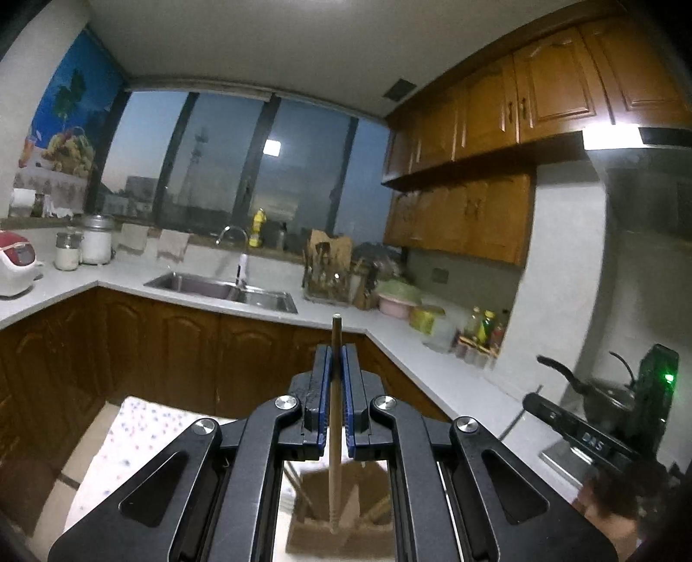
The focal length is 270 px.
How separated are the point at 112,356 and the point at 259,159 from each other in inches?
63.21

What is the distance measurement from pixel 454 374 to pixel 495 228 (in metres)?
0.601

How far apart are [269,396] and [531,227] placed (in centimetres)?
142.5

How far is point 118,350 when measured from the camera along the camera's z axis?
1.026 meters

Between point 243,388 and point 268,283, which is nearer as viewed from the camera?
point 243,388

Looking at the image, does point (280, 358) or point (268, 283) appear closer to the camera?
point (280, 358)

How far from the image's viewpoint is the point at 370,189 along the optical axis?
6.362 ft

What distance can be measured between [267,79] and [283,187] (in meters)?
0.869

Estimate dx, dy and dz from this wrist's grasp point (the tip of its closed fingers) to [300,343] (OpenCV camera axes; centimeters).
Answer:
(-15.5, 25.4, 113.3)

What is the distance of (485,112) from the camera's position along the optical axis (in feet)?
2.764

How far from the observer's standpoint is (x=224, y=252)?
1.606 meters

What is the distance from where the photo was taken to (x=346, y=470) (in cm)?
26.8

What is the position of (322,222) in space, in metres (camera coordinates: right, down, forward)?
(-0.077, -0.449, 1.925)

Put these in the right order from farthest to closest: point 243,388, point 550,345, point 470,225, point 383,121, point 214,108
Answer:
1. point 383,121
2. point 214,108
3. point 243,388
4. point 470,225
5. point 550,345

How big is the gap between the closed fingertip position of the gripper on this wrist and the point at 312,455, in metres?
0.070

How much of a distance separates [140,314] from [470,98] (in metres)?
1.901

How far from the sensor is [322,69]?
4.292 feet

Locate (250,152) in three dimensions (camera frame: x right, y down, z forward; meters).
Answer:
(-0.600, -0.953, 1.707)

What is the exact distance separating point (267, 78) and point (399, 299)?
1824mm

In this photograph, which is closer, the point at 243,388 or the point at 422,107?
the point at 243,388

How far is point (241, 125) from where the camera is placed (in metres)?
1.650

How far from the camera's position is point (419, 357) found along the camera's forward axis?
1025mm

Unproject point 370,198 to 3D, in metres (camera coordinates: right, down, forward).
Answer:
(0.282, -0.650, 1.948)

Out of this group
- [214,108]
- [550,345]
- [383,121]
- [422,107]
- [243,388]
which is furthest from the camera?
[383,121]

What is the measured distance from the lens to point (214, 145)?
1627 mm

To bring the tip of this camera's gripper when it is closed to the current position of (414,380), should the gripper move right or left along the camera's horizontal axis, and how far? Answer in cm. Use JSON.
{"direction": "right", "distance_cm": 28.2}

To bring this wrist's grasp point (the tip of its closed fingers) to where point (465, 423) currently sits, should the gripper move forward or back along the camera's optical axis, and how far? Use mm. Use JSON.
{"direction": "back", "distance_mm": 68}
